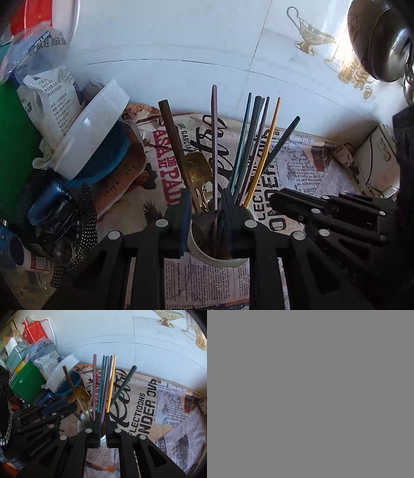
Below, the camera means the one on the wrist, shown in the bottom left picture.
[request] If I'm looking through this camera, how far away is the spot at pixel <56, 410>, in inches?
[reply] I'd say 4.1 in.
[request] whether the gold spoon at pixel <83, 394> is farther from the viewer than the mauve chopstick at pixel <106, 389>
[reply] yep
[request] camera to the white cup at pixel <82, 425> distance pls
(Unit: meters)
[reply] Its depth is about 0.194 m.
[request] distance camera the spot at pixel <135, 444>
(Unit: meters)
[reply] It's about 0.062 m away.
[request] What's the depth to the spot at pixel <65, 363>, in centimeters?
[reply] Estimated at 24.5 cm.
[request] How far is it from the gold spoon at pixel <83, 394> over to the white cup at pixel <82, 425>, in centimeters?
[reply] Roughly 8.2 cm.
